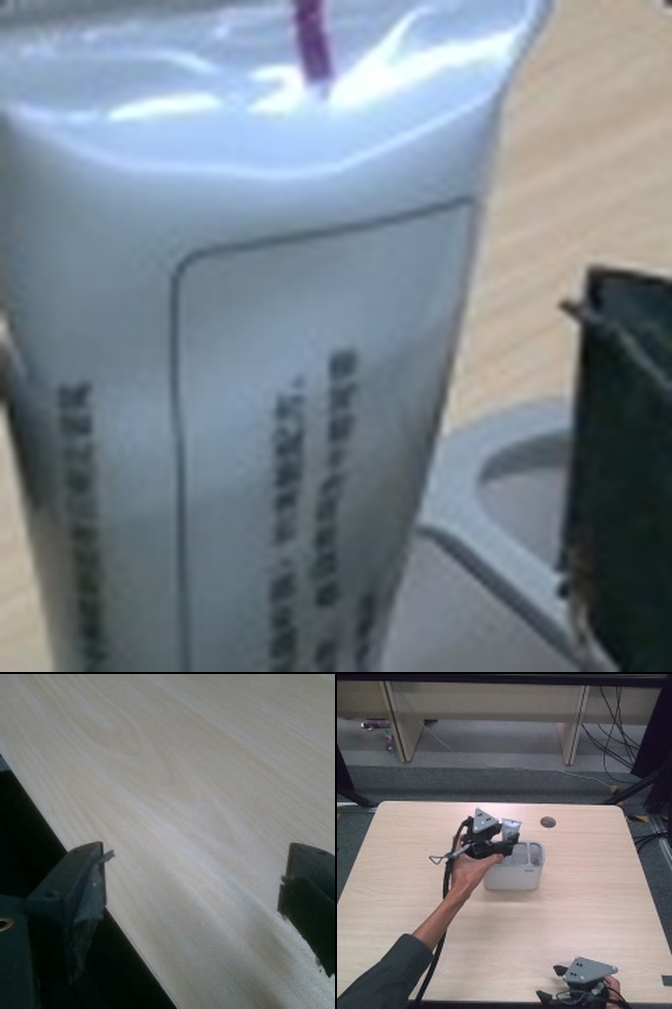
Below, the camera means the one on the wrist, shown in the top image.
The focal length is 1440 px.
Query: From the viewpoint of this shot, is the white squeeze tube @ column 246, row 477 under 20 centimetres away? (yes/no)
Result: yes
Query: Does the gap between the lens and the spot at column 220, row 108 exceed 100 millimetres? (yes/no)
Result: no
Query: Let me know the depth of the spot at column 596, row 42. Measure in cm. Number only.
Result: 49.3
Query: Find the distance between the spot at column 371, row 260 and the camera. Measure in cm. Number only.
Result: 7.9
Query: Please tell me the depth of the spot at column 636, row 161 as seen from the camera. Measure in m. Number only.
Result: 0.441
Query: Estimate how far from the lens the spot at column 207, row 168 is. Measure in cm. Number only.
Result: 7.4
